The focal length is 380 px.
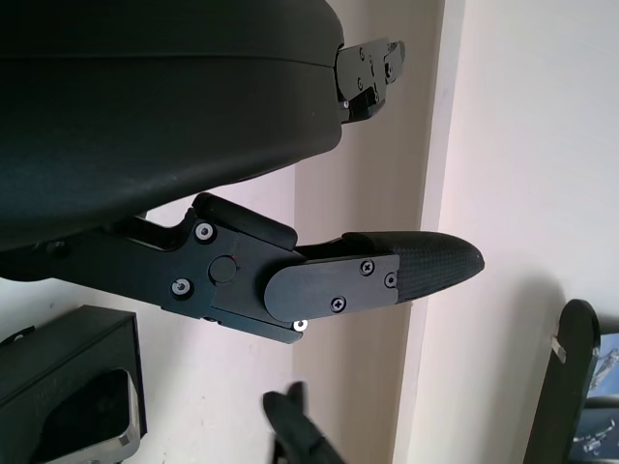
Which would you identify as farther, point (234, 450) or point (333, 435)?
point (333, 435)

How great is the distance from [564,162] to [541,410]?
0.443 metres

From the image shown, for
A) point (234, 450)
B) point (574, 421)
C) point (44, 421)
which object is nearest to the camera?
point (44, 421)

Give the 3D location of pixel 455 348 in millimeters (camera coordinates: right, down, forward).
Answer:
(256, 209, 660)

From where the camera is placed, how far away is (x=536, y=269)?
0.605 metres

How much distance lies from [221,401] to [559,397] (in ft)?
1.868

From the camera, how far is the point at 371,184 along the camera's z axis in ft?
1.858

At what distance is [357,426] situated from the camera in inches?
27.80

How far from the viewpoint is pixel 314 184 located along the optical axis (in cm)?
57.0

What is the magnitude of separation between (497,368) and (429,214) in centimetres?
34.7

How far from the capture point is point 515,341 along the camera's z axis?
0.651 meters

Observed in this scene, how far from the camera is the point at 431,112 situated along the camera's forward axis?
492 millimetres

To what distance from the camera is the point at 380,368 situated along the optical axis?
0.656m

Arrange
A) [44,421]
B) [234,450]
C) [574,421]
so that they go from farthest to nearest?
[574,421] → [234,450] → [44,421]

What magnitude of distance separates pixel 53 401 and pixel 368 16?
0.523 meters

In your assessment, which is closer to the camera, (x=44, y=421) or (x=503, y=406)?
(x=44, y=421)

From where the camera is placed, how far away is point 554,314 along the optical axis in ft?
2.070

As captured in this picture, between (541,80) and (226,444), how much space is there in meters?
0.608

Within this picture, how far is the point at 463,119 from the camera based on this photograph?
1.750 ft

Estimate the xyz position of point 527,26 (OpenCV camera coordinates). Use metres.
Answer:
(0.288, -0.266, 0.493)

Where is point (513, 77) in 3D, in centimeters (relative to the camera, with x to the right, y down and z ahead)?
(28.0, -20.7, 51.4)

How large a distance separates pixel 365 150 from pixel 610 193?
37.5 centimetres

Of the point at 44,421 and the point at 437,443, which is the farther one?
the point at 437,443
